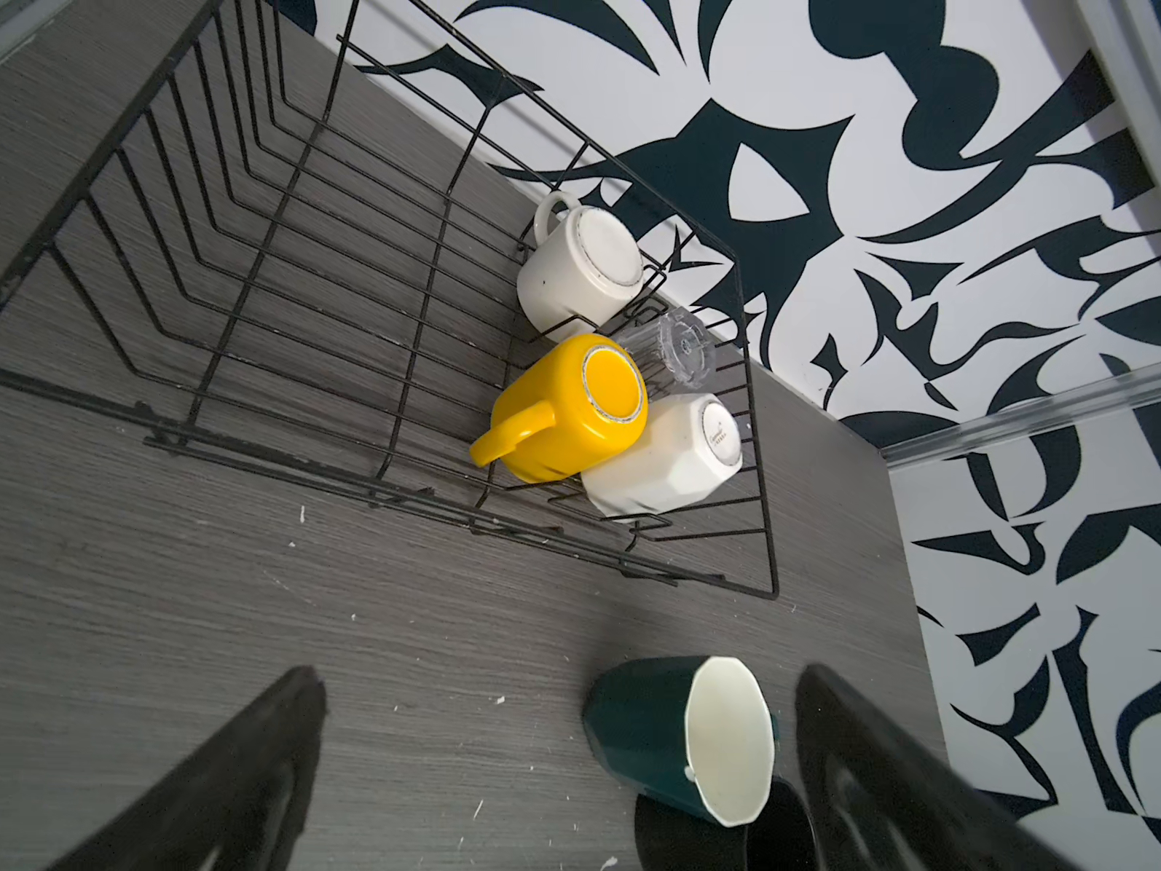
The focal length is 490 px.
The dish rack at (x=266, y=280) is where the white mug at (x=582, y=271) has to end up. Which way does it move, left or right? Left
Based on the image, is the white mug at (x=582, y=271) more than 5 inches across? No
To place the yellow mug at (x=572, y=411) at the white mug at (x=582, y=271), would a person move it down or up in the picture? Up
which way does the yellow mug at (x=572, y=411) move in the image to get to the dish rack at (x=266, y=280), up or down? Up
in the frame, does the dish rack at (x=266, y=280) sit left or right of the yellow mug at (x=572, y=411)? Left
